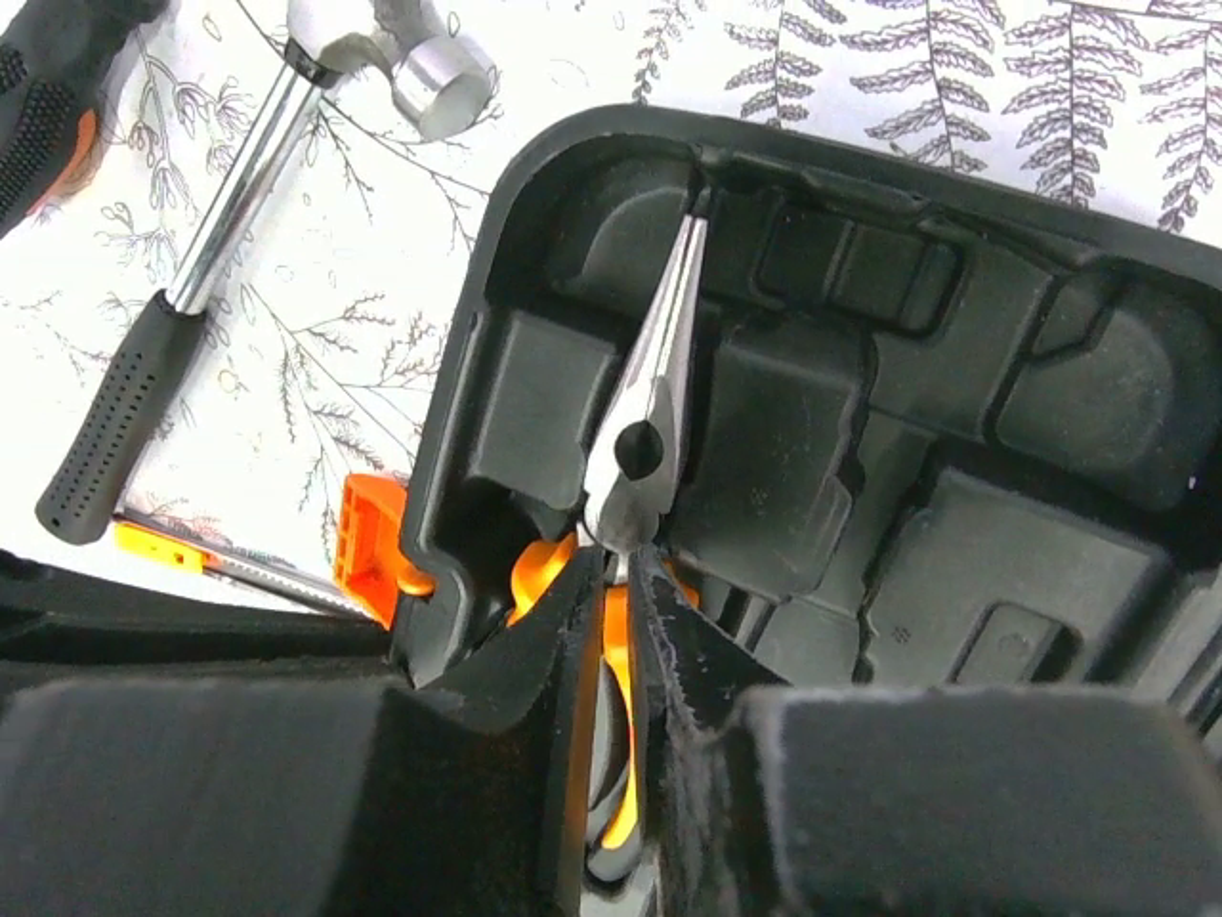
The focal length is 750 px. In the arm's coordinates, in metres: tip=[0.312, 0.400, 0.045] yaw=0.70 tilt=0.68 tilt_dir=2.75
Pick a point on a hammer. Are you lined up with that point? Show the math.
Hammer: pixel (340, 37)
Where the gripper would land if lowered vertically: (668, 503)
Error right in the image ~ -0.068 m
Error up in the image ~ 0.104 m
Image right, in the arm's axes = (cos(yaw), sin(yaw)) = (cos(0.70), sin(0.70)) = (0.765, 0.644)
Image up, in the arm's axes = (-sin(yaw), cos(yaw)) = (-0.644, 0.765)
Move = error right * image right + error up * image up = -0.068 * (0.765, 0.644) + 0.104 * (-0.644, 0.765) = (-0.119, 0.036) m
Target = tip + move = (0.312, 0.400) + (-0.119, 0.036) = (0.193, 0.436) m
Distance to move = sqrt((-0.119)**2 + 0.036**2) = 0.124 m
Lined up (within 0.02 m)? 0.124 >= 0.02, so no
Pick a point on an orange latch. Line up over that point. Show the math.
Orange latch: pixel (371, 568)
Where the gripper would land if lowered vertically: (668, 503)
Error right in the image ~ -0.086 m
Error up in the image ~ -0.027 m
Image right, in the arm's axes = (cos(yaw), sin(yaw)) = (cos(0.70), sin(0.70)) = (0.765, 0.644)
Image up, in the arm's axes = (-sin(yaw), cos(yaw)) = (-0.644, 0.765)
Move = error right * image right + error up * image up = -0.086 * (0.765, 0.644) + (-0.027) * (-0.644, 0.765) = (-0.048, -0.076) m
Target = tip + move = (0.312, 0.400) + (-0.048, -0.076) = (0.264, 0.324) m
Distance to move = sqrt((-0.048)**2 + (-0.076)**2) = 0.090 m
Lined up to begin with (within 0.02 m)? 0.090 >= 0.02, so no
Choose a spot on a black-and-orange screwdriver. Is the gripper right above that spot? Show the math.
Black-and-orange screwdriver: pixel (62, 46)
Where the gripper would land if lowered vertically: (668, 503)
Error right in the image ~ -0.148 m
Error up in the image ~ 0.109 m
Image right, in the arm's axes = (cos(yaw), sin(yaw)) = (cos(0.70), sin(0.70)) = (0.765, 0.644)
Image up, in the arm's axes = (-sin(yaw), cos(yaw)) = (-0.644, 0.765)
Move = error right * image right + error up * image up = -0.148 * (0.765, 0.644) + 0.109 * (-0.644, 0.765) = (-0.183, -0.012) m
Target = tip + move = (0.312, 0.400) + (-0.183, -0.012) = (0.129, 0.388) m
Distance to move = sqrt((-0.183)**2 + (-0.012)**2) = 0.183 m
Lined up (within 0.02 m)? 0.183 >= 0.02, so no
